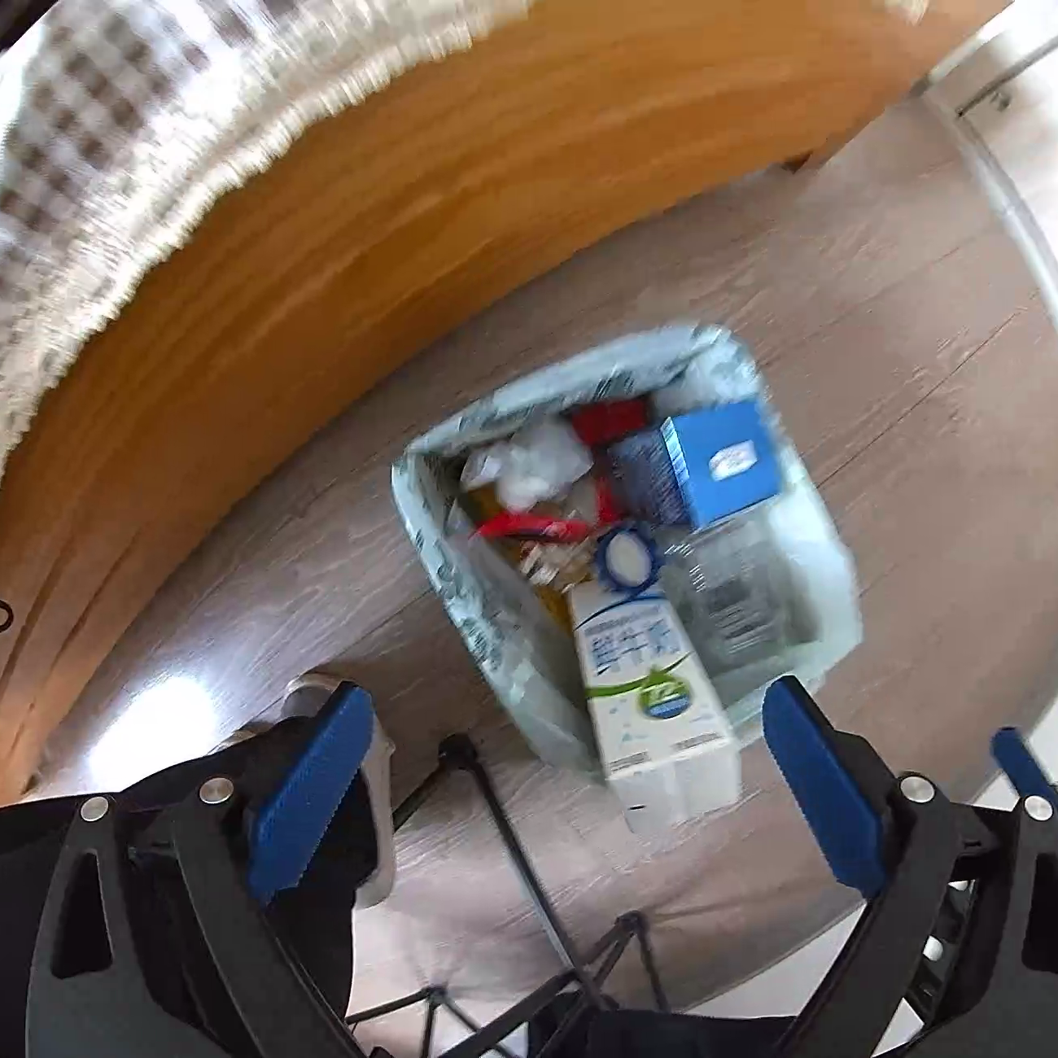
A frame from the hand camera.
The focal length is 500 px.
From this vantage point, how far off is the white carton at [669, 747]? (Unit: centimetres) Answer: The white carton at [669, 747] sits about 25.1 centimetres away.
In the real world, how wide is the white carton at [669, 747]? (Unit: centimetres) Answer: About 7.4 centimetres across.
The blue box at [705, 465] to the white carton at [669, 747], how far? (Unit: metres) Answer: That's roughly 0.151 metres.
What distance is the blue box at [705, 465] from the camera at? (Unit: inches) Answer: Roughly 9.9 inches from the viewpoint.
